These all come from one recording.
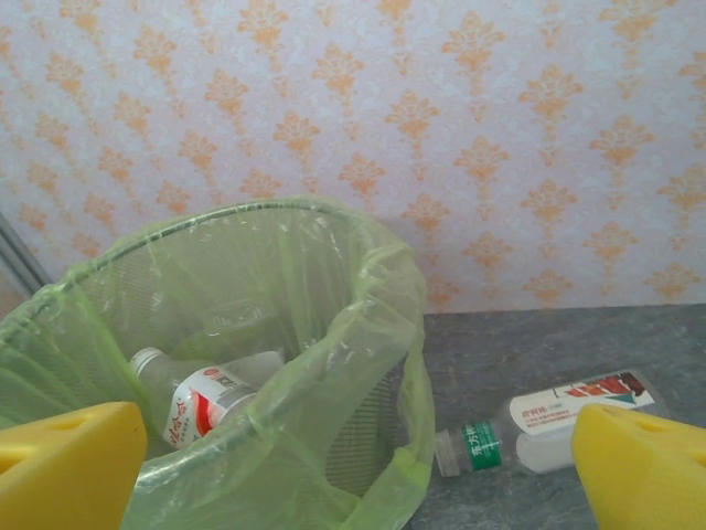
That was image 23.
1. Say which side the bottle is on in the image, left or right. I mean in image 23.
Right.
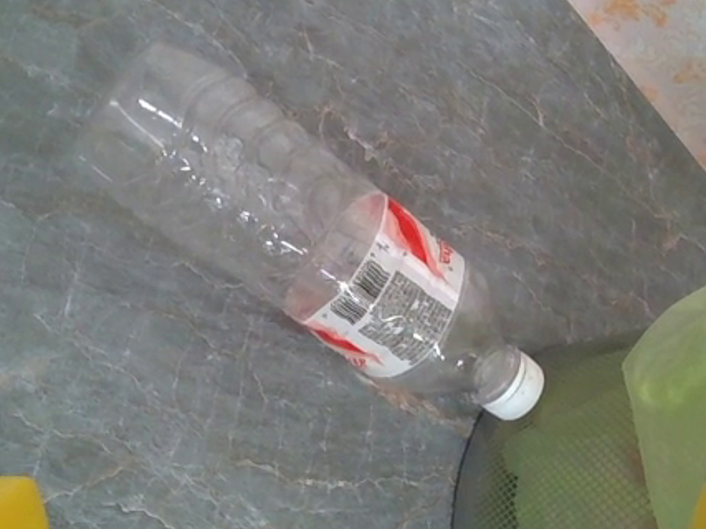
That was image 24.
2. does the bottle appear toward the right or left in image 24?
Left.
